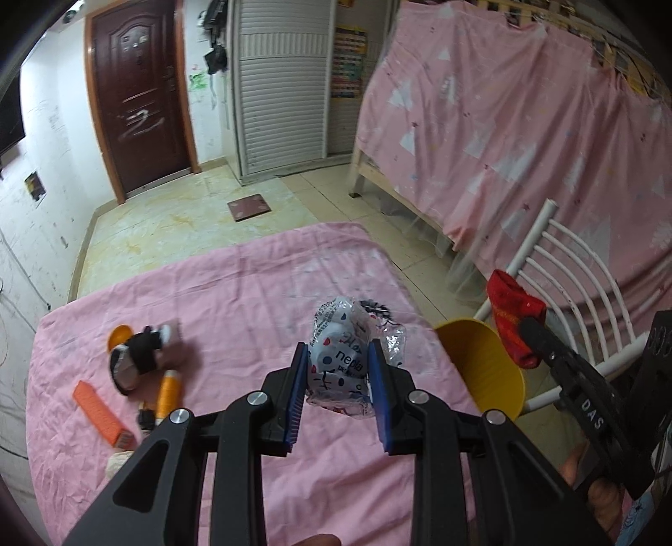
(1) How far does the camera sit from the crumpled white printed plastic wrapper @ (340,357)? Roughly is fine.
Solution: I'd say 11 cm.
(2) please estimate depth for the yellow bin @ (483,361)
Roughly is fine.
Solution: It's roughly 44 cm from the lens.
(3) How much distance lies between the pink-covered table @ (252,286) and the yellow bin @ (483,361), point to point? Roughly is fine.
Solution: Somewhere around 44 cm.
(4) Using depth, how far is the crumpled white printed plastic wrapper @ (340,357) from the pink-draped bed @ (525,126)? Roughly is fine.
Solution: About 121 cm apart.
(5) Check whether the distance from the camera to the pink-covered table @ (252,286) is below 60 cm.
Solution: yep
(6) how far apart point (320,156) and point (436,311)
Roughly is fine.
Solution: Just about 165 cm.
